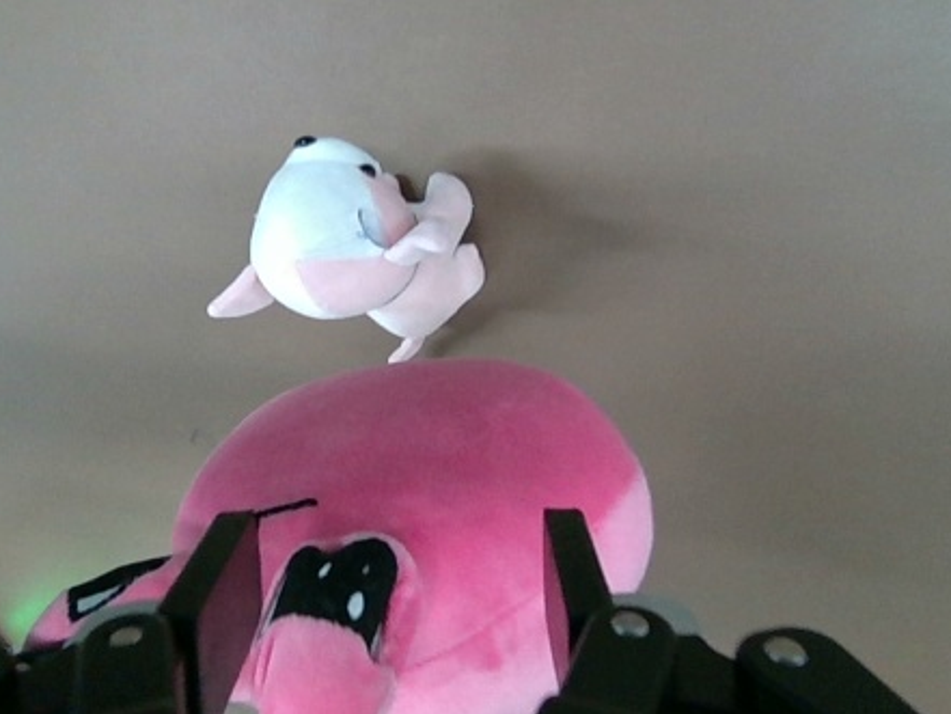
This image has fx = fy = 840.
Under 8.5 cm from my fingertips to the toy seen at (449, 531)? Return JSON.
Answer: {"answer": true}
